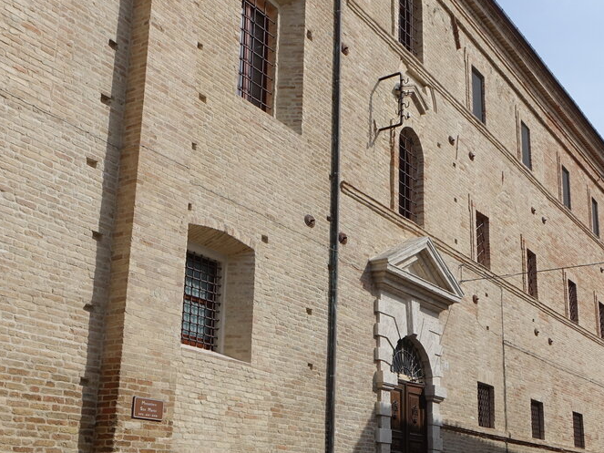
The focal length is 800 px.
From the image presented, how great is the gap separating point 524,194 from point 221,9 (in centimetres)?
1152

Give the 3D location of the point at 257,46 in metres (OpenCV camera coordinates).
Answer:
(-0.68, -2.76, 12.66)

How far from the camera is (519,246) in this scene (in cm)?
1937

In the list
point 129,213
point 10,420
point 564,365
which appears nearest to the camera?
point 10,420

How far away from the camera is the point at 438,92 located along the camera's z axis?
16.7m

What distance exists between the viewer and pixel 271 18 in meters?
13.1

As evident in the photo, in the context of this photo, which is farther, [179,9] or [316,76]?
[316,76]

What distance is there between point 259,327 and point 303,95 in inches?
156

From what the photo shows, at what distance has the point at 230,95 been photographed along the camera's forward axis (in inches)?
430

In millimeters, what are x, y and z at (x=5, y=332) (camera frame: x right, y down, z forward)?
(-2778, 997, 7582)

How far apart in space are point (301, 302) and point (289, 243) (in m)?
0.85

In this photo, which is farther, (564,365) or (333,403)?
(564,365)

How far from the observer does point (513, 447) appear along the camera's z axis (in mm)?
16946

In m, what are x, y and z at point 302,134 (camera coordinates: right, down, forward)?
(0.01, -1.39, 12.33)

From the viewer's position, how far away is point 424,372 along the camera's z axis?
14.2 metres

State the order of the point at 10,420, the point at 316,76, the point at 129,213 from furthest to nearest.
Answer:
the point at 316,76 → the point at 129,213 → the point at 10,420

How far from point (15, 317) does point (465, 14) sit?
1395 cm

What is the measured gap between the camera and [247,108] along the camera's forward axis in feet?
36.8

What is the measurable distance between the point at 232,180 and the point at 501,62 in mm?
11798

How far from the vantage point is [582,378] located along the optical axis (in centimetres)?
2158

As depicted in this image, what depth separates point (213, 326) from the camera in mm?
10507

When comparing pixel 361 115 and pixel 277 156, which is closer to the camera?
pixel 277 156

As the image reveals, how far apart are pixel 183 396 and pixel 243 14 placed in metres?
6.13
